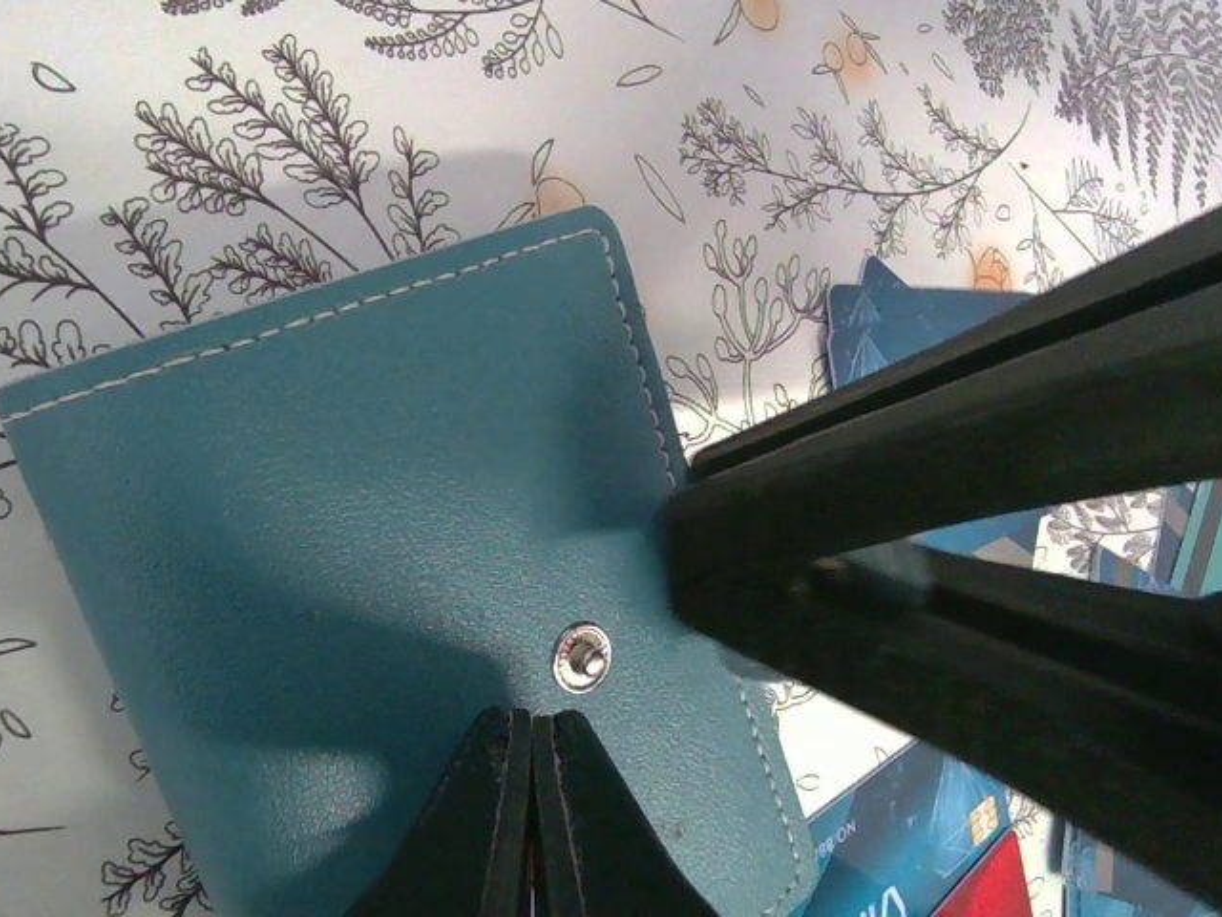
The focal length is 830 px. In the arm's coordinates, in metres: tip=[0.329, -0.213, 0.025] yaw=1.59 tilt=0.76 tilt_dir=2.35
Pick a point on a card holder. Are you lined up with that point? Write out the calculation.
Card holder: pixel (354, 476)
Where the gripper would land if lowered vertically: (447, 718)
Offset right in the image ≈ -0.021 m
Offset up in the image ≈ 0.031 m
Image right, in the arm's axes = (cos(yaw), sin(yaw)) = (cos(1.59), sin(1.59)) = (-0.019, 1.000)
Image up, in the arm's axes = (-sin(yaw), cos(yaw)) = (-1.000, -0.019)
Move = offset right · image right + offset up · image up = -0.021 · (-0.019, 1.000) + 0.031 · (-1.000, -0.019) = (-0.031, -0.022) m
Goal = tip + move = (0.329, -0.213) + (-0.031, -0.022) = (0.298, -0.235) m
Length of the move = √((-0.031)² + (-0.022)²) = 0.038 m
Lined up (within 0.02 m)? 0.038 ≥ 0.02, so no
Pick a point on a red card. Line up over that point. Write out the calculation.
Red card: pixel (993, 877)
Where the gripper would land if lowered vertically: (447, 718)
Offset right in the image ≈ 0.141 m
Offset up in the image ≈ -0.058 m
Image right, in the arm's axes = (cos(yaw), sin(yaw)) = (cos(1.59), sin(1.59)) = (-0.019, 1.000)
Image up, in the arm's axes = (-sin(yaw), cos(yaw)) = (-1.000, -0.019)
Move = offset right · image right + offset up · image up = 0.141 · (-0.019, 1.000) + (-0.058) · (-1.000, -0.019) = (0.055, 0.142) m
Goal = tip + move = (0.329, -0.213) + (0.055, 0.142) = (0.384, -0.071) m
Length of the move = √(0.055² + 0.142²) = 0.152 m
Already lined up (within 0.02 m)? 0.152 ≥ 0.02, so no
